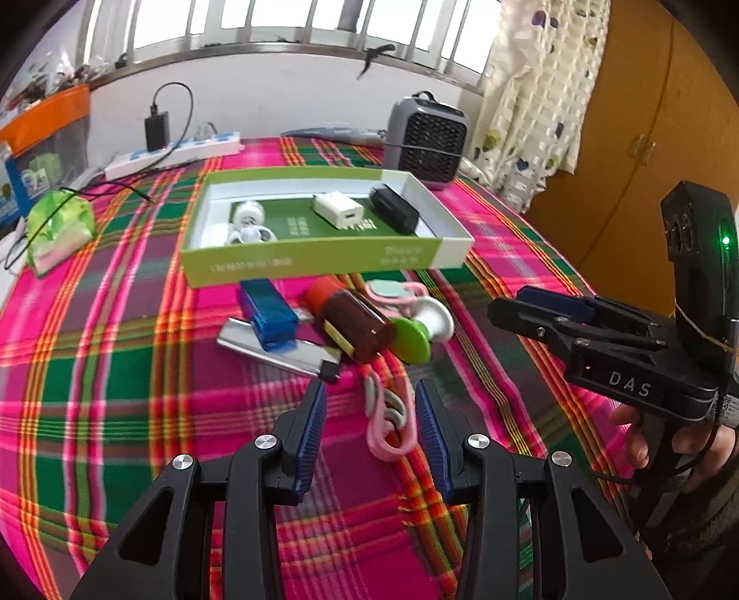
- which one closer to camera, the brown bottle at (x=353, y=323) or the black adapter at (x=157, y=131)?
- The brown bottle.
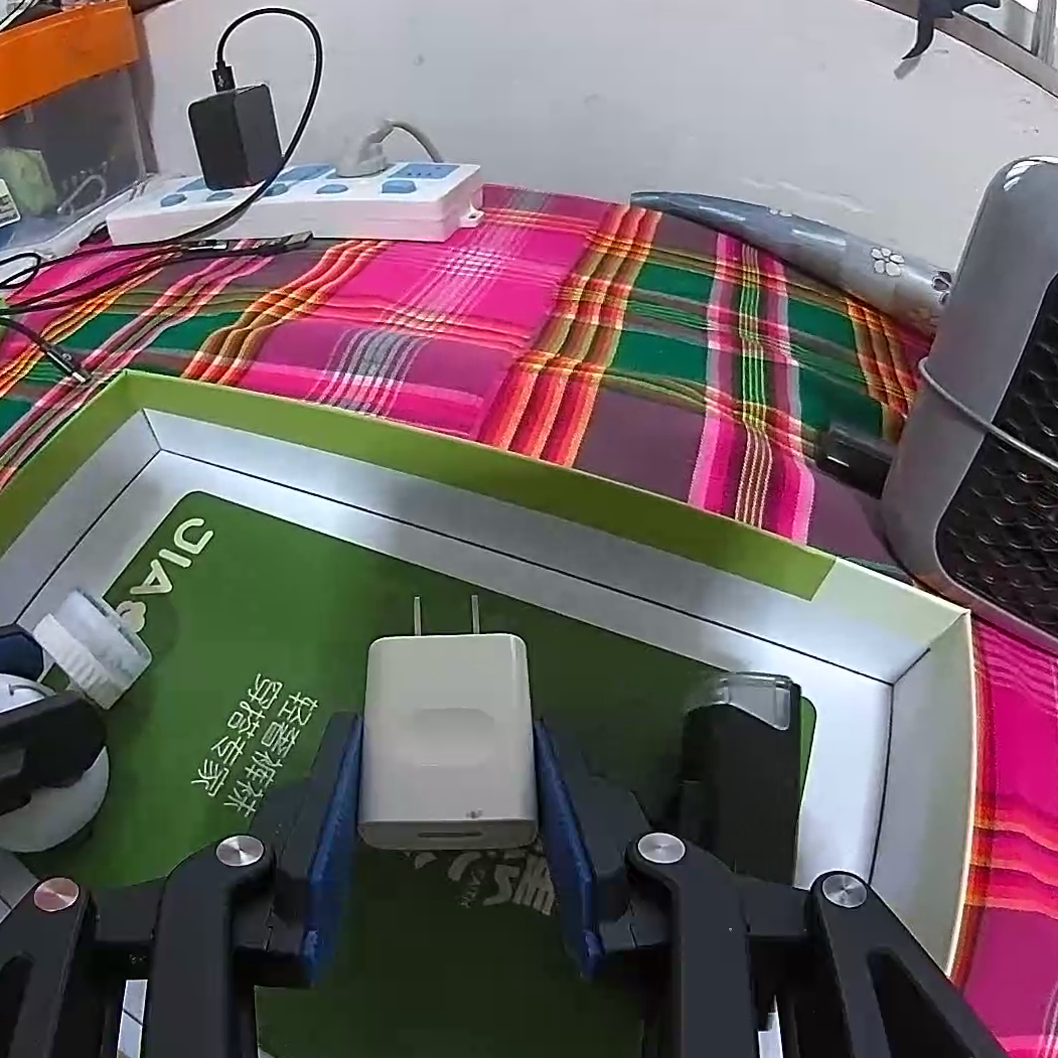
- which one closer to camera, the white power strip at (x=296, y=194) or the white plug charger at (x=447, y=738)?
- The white plug charger.
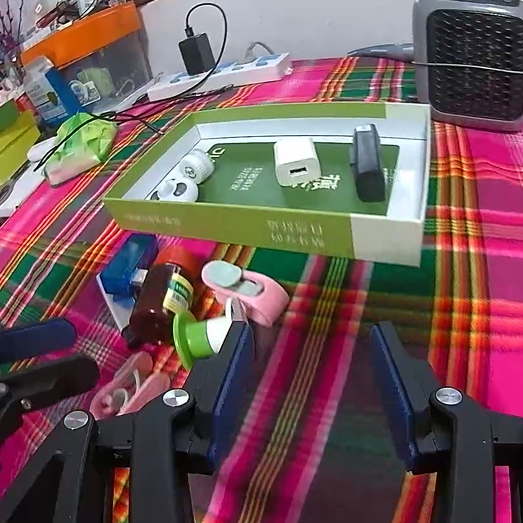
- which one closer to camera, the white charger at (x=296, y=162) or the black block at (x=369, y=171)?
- The black block.
